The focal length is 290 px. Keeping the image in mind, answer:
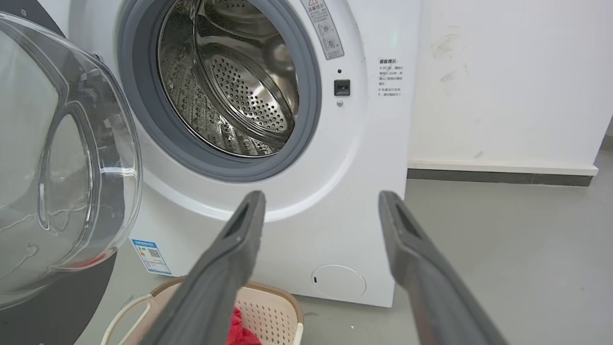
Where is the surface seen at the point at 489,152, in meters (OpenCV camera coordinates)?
(0.624, -0.069, 0.971)

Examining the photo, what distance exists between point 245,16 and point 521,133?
35.90 inches

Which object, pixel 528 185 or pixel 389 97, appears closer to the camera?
pixel 389 97

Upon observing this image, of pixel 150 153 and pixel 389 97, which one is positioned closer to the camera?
pixel 389 97

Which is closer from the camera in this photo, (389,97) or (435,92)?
(389,97)

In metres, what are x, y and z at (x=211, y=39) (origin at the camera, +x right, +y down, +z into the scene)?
(-0.261, -0.363, 0.812)

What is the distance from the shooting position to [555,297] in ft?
2.00

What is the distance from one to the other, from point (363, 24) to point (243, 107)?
0.59 meters

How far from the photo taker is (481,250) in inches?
29.85

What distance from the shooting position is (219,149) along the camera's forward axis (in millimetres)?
621

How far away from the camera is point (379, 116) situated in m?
0.40

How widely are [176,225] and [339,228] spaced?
0.35 metres

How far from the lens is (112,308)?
2.309ft

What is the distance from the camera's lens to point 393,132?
409 millimetres

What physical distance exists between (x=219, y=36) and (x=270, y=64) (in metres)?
0.15

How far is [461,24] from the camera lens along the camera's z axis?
32.46 inches

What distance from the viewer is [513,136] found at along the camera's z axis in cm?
92.9

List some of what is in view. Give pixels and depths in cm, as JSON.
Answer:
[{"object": "white wall", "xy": [500, 62], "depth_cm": 84.4}]
